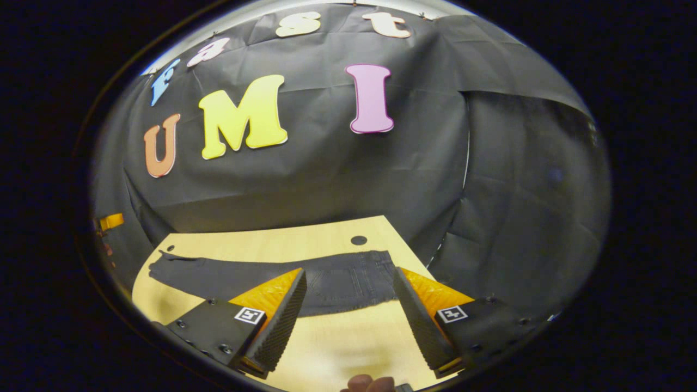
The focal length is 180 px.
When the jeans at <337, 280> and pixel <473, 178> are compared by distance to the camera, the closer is the jeans at <337, 280>.
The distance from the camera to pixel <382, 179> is 64.1 cm.
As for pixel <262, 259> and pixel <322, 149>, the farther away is pixel <322, 149>.
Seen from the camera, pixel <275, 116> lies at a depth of 48.0 cm.
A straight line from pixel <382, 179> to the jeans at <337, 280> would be 43.4 cm long.
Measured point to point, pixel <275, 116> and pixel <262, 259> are 52.1 cm apart.
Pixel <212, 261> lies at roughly 41.3 cm from the camera.
